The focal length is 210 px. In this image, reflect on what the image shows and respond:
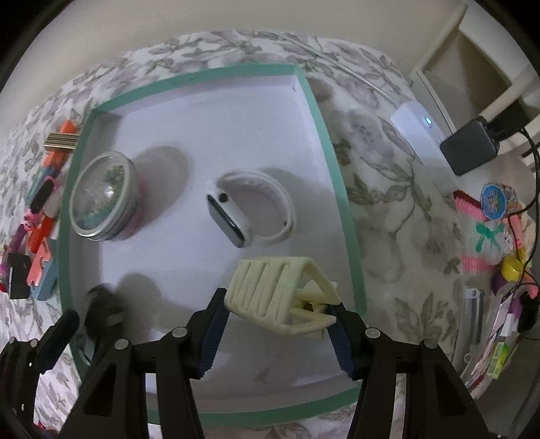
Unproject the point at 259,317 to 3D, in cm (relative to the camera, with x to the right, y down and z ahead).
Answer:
(-0.6, 3.2, 7.8)

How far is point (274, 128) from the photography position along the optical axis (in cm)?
16.5

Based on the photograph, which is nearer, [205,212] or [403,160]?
[205,212]

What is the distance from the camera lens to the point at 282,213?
0.471ft

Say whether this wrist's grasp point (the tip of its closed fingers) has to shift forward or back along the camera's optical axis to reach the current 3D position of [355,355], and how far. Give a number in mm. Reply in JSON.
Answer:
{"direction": "back", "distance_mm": 63}

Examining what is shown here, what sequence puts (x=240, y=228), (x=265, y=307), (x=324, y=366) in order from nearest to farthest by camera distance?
(x=265, y=307) → (x=240, y=228) → (x=324, y=366)

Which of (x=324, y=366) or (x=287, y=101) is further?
(x=287, y=101)

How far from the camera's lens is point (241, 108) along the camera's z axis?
166 millimetres

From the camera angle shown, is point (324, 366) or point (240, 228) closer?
point (240, 228)

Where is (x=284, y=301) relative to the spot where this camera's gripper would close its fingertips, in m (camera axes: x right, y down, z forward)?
(0.003, -0.013, -0.055)

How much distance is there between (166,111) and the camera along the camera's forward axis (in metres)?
0.16

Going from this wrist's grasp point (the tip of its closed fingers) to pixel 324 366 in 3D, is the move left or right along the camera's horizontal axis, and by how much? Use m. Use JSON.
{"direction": "right", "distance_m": 0.038}

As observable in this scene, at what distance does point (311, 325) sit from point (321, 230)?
3.43 inches

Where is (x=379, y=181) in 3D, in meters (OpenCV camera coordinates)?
(0.097, -0.051, 0.169)

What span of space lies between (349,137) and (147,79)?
0.26m

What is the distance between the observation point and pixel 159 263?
0.447 feet

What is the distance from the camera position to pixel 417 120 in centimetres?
16.0

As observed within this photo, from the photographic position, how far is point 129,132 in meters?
0.15

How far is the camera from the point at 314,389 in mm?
128

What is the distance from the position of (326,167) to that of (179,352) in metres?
0.15

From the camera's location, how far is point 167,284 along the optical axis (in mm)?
134

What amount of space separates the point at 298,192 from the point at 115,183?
140 mm

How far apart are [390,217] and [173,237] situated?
0.18 m

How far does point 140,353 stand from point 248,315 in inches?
1.99

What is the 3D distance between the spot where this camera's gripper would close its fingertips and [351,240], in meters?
0.06

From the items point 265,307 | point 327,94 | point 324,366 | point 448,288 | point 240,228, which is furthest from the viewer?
point 327,94

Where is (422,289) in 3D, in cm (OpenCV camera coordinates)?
(14.0, 4.9, 15.4)
